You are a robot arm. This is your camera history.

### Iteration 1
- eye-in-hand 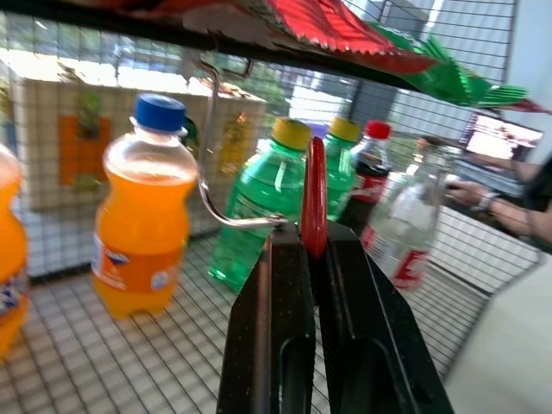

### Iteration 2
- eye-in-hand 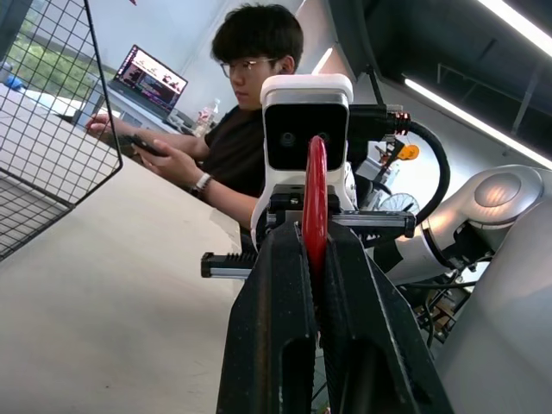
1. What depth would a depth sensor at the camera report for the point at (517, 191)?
28.4 centimeters
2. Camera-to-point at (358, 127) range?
16.5 centimeters
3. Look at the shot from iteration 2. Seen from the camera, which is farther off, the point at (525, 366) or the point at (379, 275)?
The point at (525, 366)
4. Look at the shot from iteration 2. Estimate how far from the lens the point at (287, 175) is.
18.9 centimeters
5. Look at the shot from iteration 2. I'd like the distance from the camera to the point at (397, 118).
16.7 centimeters
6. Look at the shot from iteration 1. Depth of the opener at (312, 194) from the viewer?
8.1 centimeters
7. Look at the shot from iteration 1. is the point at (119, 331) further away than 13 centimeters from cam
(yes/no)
Yes
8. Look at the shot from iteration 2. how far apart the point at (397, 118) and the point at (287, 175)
6.3 centimeters
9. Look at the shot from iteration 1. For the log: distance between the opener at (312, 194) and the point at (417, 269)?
20.0 centimeters
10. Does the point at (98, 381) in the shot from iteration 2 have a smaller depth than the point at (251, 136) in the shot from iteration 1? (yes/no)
Yes
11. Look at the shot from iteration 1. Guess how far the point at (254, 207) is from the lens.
26.5 centimeters
